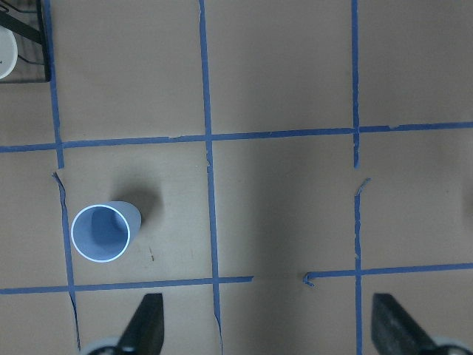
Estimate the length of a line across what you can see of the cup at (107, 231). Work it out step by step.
Actual size ≈ 8.8 cm
Edge pixels: (71, 231), (137, 231)
Apparent size = 137 - 71 = 66 px
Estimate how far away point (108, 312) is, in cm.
57.8
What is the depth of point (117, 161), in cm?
55.6
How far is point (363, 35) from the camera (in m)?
0.546
